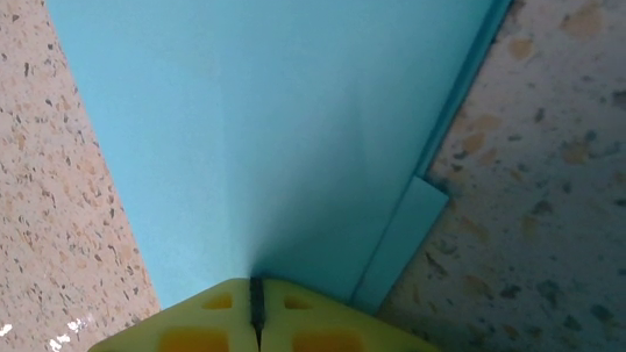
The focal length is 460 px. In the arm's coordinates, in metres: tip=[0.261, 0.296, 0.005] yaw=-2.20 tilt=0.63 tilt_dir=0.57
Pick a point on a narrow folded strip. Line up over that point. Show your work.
Narrow folded strip: at (399, 242)
Going straight down, the gripper lands at: (265, 301)
Gap right in the picture ≈ 0.026 m
Gap up in the picture ≈ 0.022 m
Picture right, in the arm's axes = (cos(yaw), sin(yaw)) = (cos(-2.20), sin(-2.20)) = (-0.589, -0.808)
Picture up, in the arm's axes = (-sin(yaw), cos(yaw)) = (0.808, -0.589)
Move = gap right × picture right + gap up × picture up = 0.026 × (-0.589, -0.808) + 0.022 × (0.808, -0.589) = (0.002, -0.034) m
Target = tip + move = (0.261, 0.296) + (0.002, -0.034) = (0.263, 0.262) m
Distance to move = √(0.002² + (-0.034)²) = 0.034 m
Lined up before the move (within 0.02 m)? 0.034 ≥ 0.02, so no
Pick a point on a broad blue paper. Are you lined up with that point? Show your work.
Broad blue paper: at (265, 50)
Going straight down, the gripper lands at: (265, 301)
Gap right in the picture ≈ 0.001 m
Gap up in the picture ≈ 0.051 m
Picture right, in the arm's axes = (cos(yaw), sin(yaw)) = (cos(-2.20), sin(-2.20)) = (-0.589, -0.808)
Picture up, in the arm's axes = (-sin(yaw), cos(yaw)) = (0.808, -0.589)
Move = gap right × picture right + gap up × picture up = 0.001 × (-0.589, -0.808) + 0.051 × (0.808, -0.589) = (0.041, -0.031) m
Target = tip + move = (0.261, 0.296) + (0.041, -0.031) = (0.302, 0.265) m
Distance to move = √(0.041² + (-0.031)²) = 0.051 m
Lined up (within 0.02 m)? 0.051 ≥ 0.02, so no
